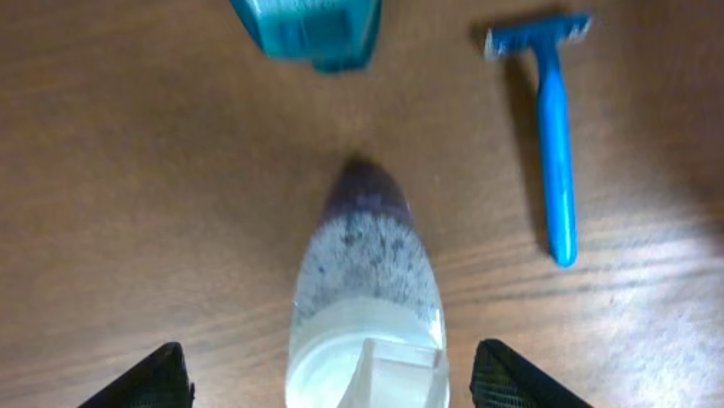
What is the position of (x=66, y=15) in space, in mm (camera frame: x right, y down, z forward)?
(-146, -93, 218)

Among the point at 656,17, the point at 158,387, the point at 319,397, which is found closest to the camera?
the point at 158,387

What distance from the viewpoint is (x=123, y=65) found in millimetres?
223

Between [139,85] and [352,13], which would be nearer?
[352,13]

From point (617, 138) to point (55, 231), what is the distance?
291mm

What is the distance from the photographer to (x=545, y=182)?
8.62 inches

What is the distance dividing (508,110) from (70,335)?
0.876 ft

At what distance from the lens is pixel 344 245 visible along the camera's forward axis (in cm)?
13.7

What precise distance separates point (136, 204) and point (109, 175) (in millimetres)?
20

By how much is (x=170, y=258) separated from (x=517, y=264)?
0.593ft

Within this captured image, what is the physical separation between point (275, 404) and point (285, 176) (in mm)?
131

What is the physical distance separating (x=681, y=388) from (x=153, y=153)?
300 mm

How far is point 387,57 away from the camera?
21.9cm

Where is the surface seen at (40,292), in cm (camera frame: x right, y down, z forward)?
(-18.2, 5.0, 25.1)

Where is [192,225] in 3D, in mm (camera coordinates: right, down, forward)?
(-89, 11, 240)

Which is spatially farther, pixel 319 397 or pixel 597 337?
pixel 597 337

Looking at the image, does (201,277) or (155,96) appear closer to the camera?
(155,96)

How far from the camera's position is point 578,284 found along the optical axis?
0.24 meters

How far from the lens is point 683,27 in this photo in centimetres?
21.2

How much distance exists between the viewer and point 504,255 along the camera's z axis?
0.780ft

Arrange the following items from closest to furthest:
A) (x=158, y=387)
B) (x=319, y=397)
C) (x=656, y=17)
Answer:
(x=158, y=387), (x=319, y=397), (x=656, y=17)

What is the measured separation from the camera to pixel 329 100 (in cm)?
22.4

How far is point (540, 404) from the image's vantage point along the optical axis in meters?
0.07
